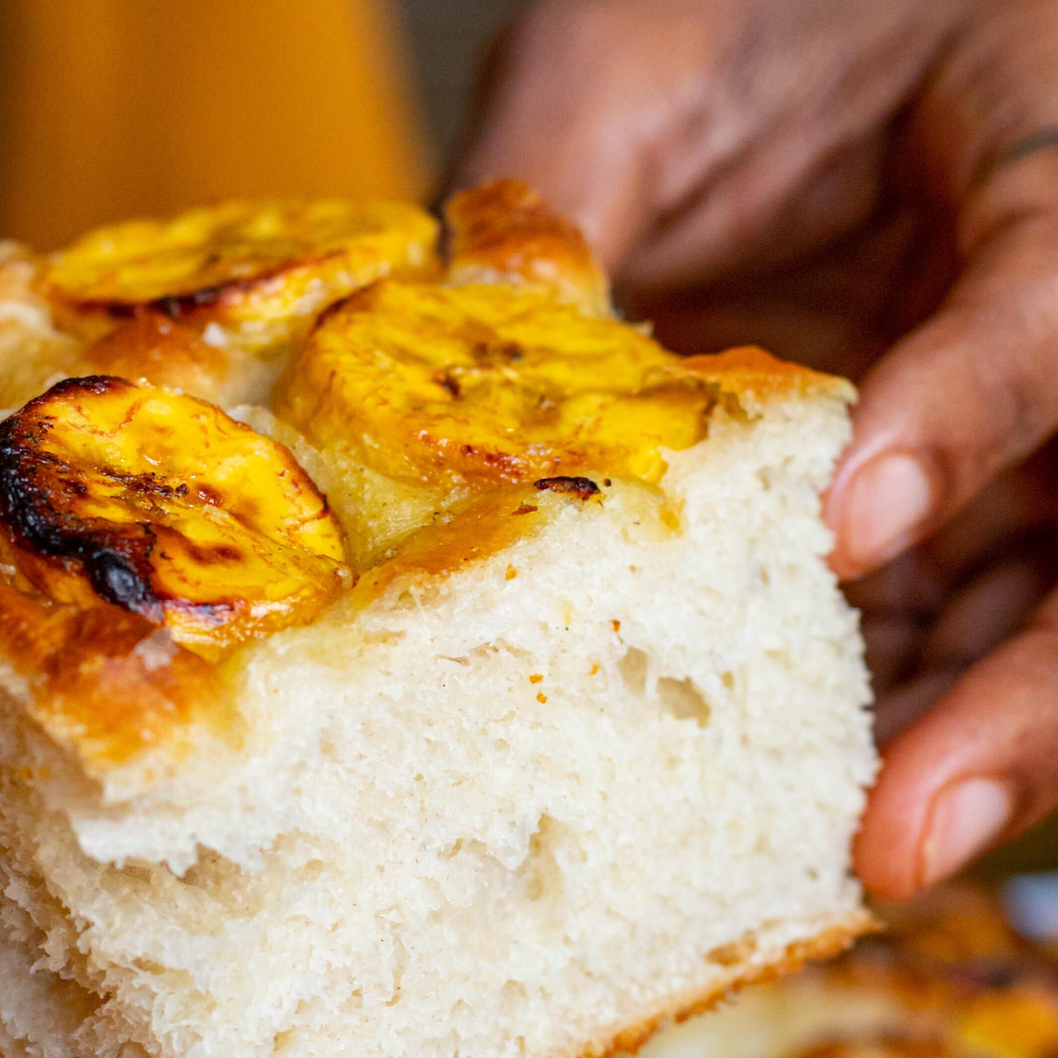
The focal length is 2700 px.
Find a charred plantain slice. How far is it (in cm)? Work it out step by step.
Location: (490, 389)
Edge pixels: (289, 369), (711, 405)
Apparent size = √((711 - 289)² + (405 - 369)²) = 424 px
Real size ≈ 4.0 cm
Depth = focal length · real size / apparent size = 2700 · 4.0 / 424 = 25.5 cm
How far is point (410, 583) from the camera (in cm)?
23.2
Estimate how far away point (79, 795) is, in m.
0.22
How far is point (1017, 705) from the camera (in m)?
0.30
